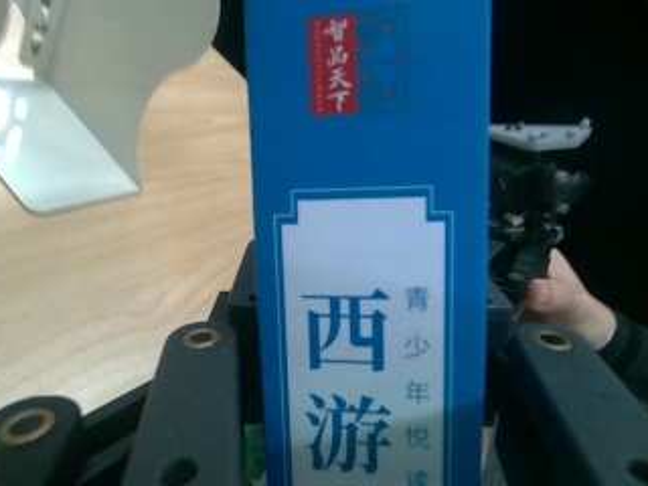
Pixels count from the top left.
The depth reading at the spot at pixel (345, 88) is 7 centimeters.
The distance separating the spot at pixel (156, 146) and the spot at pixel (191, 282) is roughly 15 centimeters.
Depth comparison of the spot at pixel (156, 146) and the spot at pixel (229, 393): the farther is the spot at pixel (156, 146).
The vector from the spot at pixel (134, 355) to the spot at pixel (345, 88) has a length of 23 centimeters.
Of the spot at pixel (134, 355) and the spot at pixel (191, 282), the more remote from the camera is the spot at pixel (191, 282).
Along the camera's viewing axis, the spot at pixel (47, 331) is 23 centimeters out.
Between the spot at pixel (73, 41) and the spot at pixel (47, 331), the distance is 23 centimeters.
